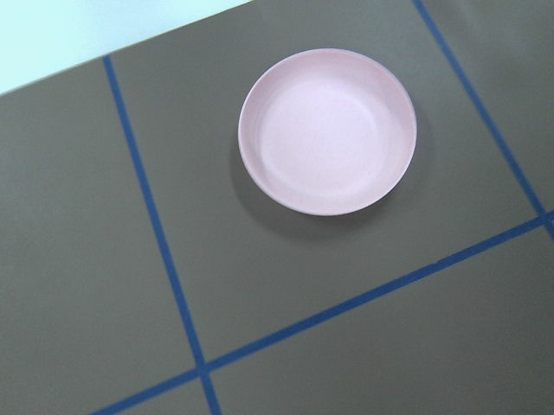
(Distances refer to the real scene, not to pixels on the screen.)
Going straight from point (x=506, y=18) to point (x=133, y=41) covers 19 inches.
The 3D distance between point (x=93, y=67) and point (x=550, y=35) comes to 23 inches.
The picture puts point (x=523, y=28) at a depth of 20 inches.
